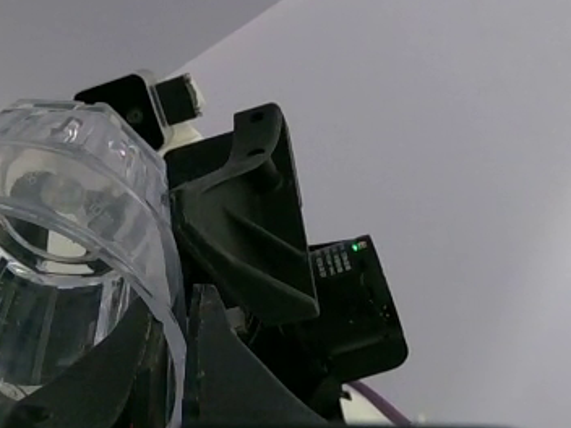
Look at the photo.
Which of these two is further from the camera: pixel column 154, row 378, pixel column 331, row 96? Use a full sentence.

Of pixel column 154, row 378 and pixel column 331, row 96, the one farther from the camera is pixel column 331, row 96.

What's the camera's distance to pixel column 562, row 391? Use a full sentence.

Pixel column 562, row 391 is at a depth of 31.6 inches.

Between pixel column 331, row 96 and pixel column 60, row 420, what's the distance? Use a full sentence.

Going straight from pixel column 331, row 96 to pixel column 60, row 420 covers 33.2 inches.

